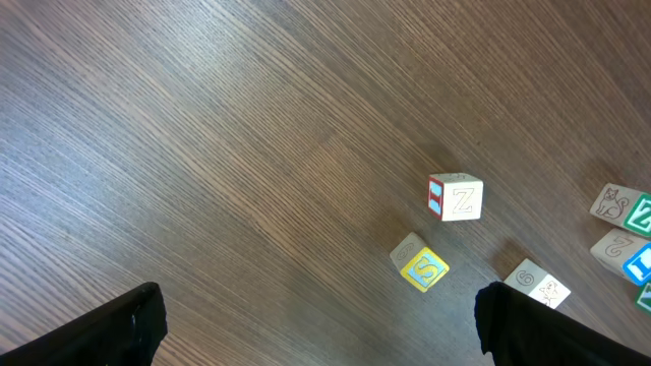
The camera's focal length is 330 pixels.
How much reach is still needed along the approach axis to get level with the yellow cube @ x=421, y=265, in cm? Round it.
13 centimetres
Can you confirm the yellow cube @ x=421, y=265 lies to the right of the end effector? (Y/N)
Y
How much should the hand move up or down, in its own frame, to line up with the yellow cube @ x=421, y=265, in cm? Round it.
down by 10 centimetres
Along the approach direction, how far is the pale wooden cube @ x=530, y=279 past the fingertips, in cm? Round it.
14 centimetres
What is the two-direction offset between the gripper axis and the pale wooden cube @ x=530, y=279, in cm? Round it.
right by 17 centimetres and down by 12 centimetres
